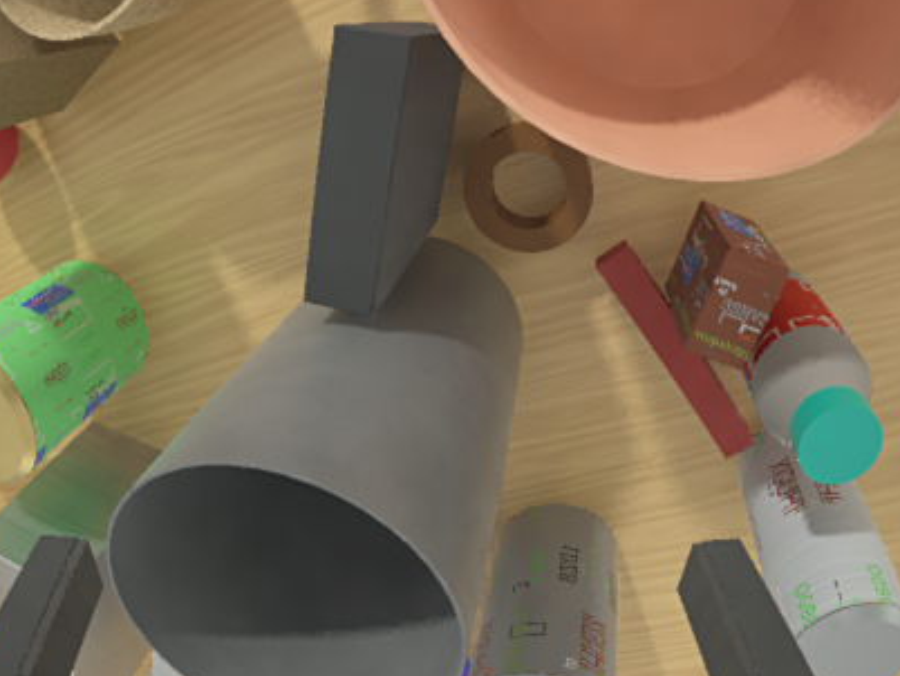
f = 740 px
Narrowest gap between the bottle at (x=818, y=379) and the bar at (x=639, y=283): 0.014 meters
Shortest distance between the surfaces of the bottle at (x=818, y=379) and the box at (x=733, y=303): 0.004 meters
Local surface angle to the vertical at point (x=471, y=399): 0 deg
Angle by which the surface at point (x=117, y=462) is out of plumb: 0 deg
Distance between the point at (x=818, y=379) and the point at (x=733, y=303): 0.041 meters
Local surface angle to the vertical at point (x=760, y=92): 8 deg
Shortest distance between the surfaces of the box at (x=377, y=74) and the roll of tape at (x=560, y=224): 0.010 meters
